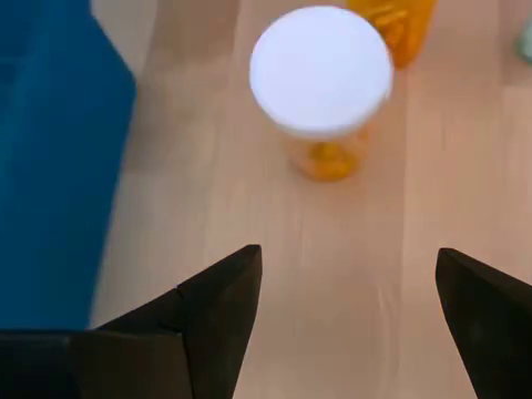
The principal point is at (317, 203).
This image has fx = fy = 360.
<question>Starting at the gripper's fingertips, how far do you go along each camera axis (x right, y down, z forward) to get to the bottle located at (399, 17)? Answer in cm as x, y, z.</question>
<answer>(2.5, -10.0, 4.4)</answer>
